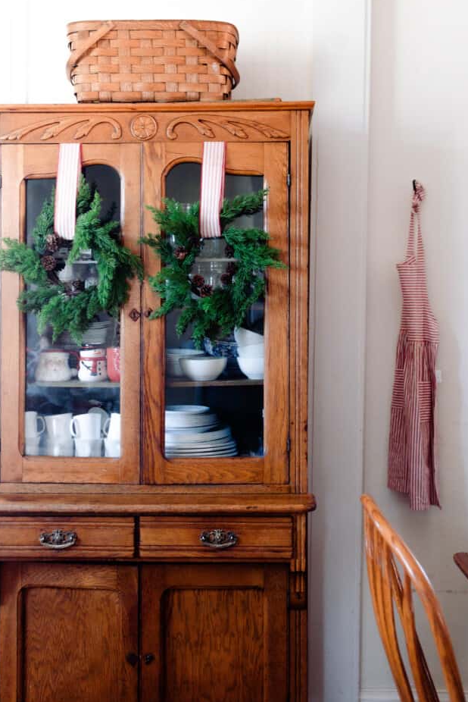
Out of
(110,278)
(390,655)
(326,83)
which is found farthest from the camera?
(326,83)

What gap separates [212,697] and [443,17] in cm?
223

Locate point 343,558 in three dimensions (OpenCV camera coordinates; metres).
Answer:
(0.37, 0.69, 2.04)

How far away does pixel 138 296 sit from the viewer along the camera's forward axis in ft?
5.51

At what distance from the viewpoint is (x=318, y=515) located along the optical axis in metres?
2.04

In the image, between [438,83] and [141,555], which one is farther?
[438,83]

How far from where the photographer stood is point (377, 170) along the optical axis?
6.75ft

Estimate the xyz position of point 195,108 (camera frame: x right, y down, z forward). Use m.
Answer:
(-0.10, -0.66, 1.65)

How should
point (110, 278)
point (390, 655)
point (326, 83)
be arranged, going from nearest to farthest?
1. point (390, 655)
2. point (110, 278)
3. point (326, 83)

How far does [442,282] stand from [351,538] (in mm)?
915

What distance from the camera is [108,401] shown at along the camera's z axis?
172 cm

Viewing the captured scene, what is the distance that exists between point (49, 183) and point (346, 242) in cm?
95

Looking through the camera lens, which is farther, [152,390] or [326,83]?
[326,83]

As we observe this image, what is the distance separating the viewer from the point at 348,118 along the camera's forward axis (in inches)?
78.7

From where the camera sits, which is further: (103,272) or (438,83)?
(438,83)

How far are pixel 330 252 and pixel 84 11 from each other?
1161 millimetres

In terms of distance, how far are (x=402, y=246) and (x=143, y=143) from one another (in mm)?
936

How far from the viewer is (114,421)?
1716mm

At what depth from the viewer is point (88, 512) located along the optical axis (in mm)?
1625

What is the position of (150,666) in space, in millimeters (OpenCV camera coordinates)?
(-228, 859, 1667)

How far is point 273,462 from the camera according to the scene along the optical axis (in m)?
1.68

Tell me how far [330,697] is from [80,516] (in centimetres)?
109

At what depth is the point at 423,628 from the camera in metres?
2.08
